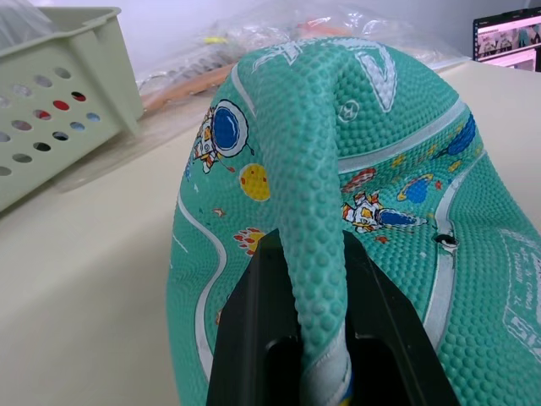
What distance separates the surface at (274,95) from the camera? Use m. ~0.071m.
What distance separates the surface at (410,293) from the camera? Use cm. ~9.5cm.
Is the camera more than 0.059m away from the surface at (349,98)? Yes.
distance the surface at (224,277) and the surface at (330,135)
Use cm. ~7.5cm.
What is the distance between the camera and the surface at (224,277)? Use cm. ~12.2cm.
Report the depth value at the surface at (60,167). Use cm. ~30.6cm.
